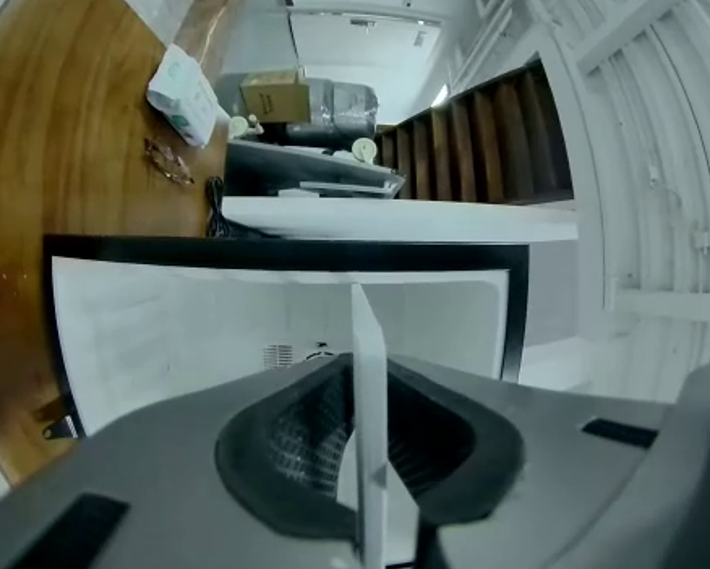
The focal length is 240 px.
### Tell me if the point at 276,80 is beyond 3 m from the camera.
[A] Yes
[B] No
[B]

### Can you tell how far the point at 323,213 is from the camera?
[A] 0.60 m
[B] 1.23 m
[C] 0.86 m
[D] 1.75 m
[B]

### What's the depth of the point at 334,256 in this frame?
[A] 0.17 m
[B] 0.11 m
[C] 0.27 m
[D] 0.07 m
[A]

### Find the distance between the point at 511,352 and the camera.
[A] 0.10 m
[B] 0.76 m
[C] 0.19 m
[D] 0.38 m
[C]

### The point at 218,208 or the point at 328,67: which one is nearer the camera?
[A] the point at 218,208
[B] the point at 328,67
[A]

